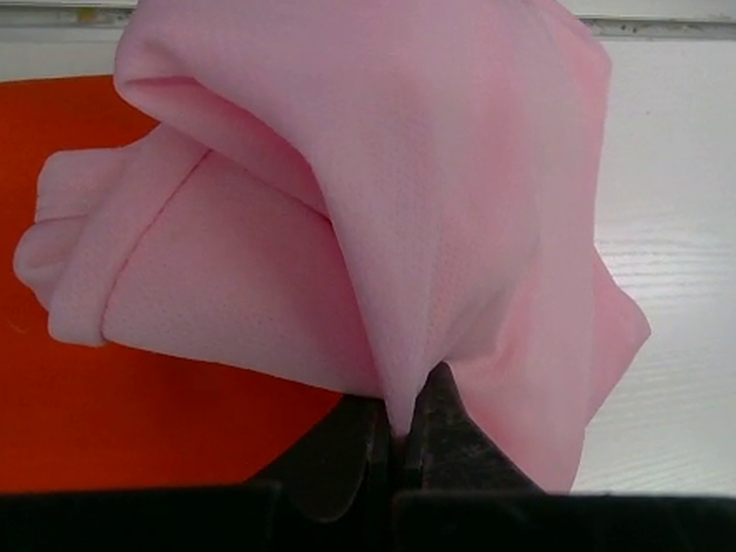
For the point at 266,44 versus the point at 625,416, closer to the camera is the point at 266,44.
Comparing how far the point at 705,4 and the point at 260,325 are from the camera, the nearer is the point at 260,325.
The point at 392,325 and the point at 686,364 sit about 0.250 meters from each other.
